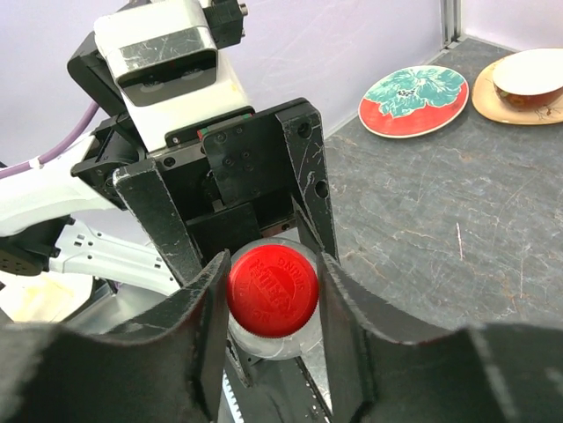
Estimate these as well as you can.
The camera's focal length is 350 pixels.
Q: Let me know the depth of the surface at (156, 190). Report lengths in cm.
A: 16.3
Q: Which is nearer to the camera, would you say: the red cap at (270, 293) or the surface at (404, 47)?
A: red cap at (270, 293)
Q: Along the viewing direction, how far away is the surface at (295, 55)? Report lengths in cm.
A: 71.3
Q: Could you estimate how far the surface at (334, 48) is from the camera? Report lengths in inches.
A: 29.3
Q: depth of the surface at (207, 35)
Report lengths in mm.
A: 135
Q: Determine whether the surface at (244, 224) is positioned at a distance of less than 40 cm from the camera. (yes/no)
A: yes
